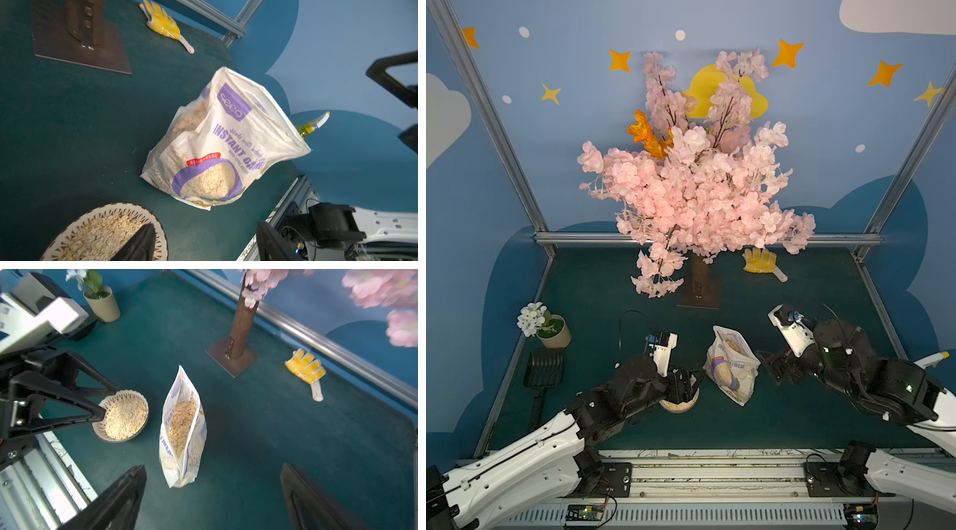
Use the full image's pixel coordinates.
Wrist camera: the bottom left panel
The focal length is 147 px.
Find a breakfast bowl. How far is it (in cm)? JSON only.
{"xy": [126, 392], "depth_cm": 36.4}
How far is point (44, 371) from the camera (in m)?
0.175
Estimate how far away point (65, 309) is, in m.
0.160
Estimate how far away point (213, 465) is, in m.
0.357
